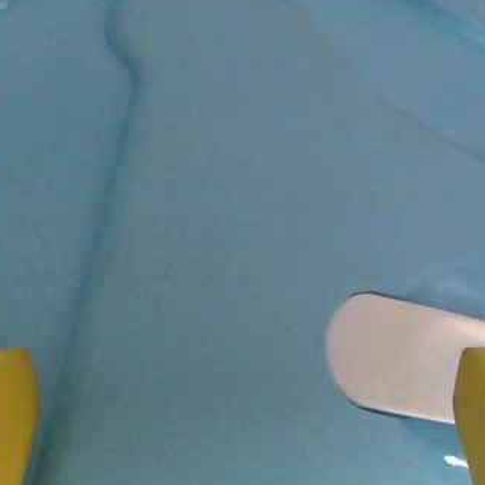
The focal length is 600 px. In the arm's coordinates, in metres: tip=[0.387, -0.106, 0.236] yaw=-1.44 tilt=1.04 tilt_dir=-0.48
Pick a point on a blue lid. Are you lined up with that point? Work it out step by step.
Blue lid: at (130, 105)
Where the gripper would land if lowered straight down: (115, 377)
Offset right in the picture ≈ 0.000 m
Offset up in the picture ≈ 0.059 m
Picture right, in the arm's axes = (cos(yaw), sin(yaw)) = (cos(-1.44), sin(-1.44)) = (0.130, -0.991)
Picture up, in the arm's axes = (-sin(yaw), cos(yaw)) = (0.991, 0.130)
Move = offset right * picture right + offset up * picture up = 0.000 * (0.130, -0.991) + 0.059 * (0.991, 0.130) = (0.058, 0.008) m
Target = tip + move = (0.387, -0.106) + (0.058, 0.008) = (0.445, -0.098) m
Distance to move = sqrt(0.058^2 + 0.008^2) = 0.059 m
Lined up (within 0.02 m)? 0.059 >= 0.02, so no
